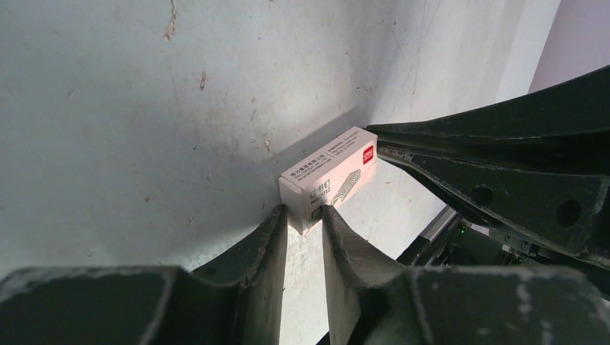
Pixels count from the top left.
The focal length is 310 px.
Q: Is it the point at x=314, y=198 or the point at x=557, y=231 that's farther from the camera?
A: That's the point at x=314, y=198.
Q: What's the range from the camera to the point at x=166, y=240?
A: Maybe 11.1 cm.
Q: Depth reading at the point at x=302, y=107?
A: Looks like 13.8 cm.
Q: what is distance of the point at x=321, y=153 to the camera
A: Roughly 15.3 cm.
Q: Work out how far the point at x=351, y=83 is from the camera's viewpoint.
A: It's about 15.7 cm away.
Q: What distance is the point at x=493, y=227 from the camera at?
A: 14.5 cm from the camera.
